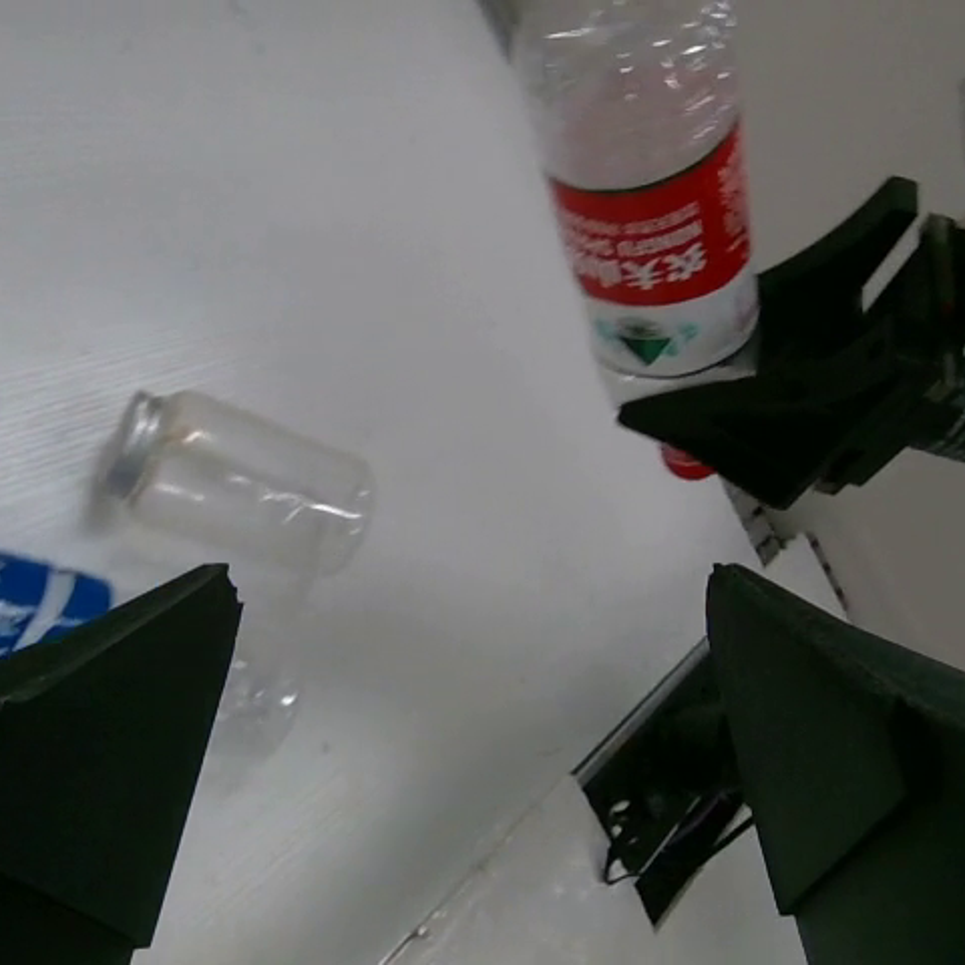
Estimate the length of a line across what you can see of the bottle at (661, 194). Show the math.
Physical span ≈ 5.8 cm
Edges: (556, 203), (744, 187)
Span in the image = sqrt((744 - 556)^2 + (203 - 187)^2) = 189 px
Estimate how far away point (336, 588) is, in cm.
46.8
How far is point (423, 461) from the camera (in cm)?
53.2
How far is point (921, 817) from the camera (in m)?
0.074
